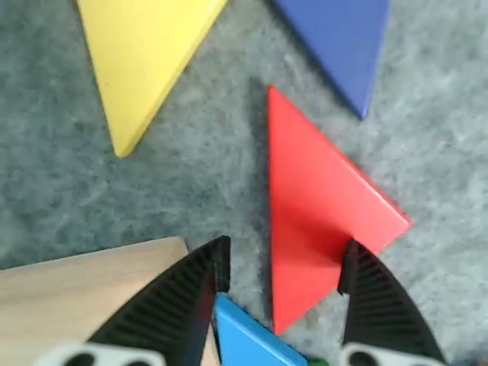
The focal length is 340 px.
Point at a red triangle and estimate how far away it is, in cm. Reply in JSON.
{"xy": [325, 203], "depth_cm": 11.7}
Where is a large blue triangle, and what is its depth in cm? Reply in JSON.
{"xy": [341, 30], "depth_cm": 10.2}
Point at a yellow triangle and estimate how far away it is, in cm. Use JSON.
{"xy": [142, 41], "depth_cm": 10.8}
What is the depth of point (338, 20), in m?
0.101
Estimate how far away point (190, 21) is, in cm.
10.5
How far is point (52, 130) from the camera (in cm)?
12.8
